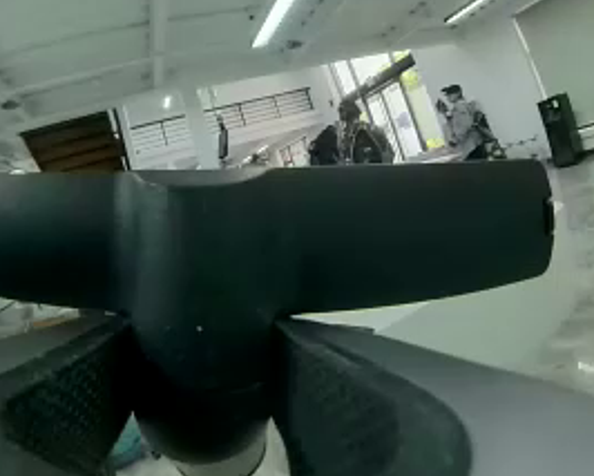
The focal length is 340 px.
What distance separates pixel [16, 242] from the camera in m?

Pixel [16, 242] is at a depth of 0.09m.

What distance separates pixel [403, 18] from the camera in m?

Pixel [403, 18] is at a depth of 4.11m.

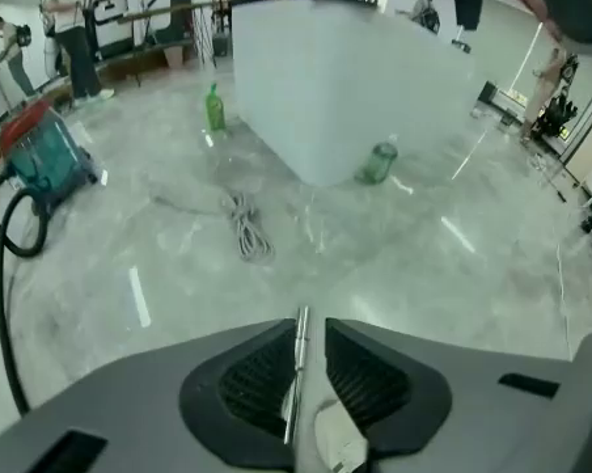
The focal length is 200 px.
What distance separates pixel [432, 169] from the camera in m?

Pixel [432, 169] is at a depth of 0.86m.

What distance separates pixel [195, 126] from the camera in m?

Pixel [195, 126] is at a depth of 0.94m.

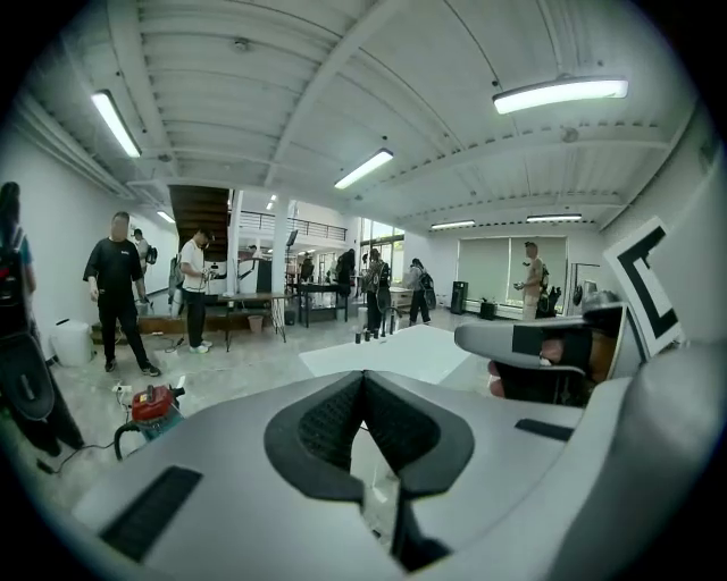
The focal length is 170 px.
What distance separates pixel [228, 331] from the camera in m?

Pixel [228, 331] is at a depth of 2.59m.

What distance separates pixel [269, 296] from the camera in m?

Pixel [269, 296] is at a depth of 2.33m.

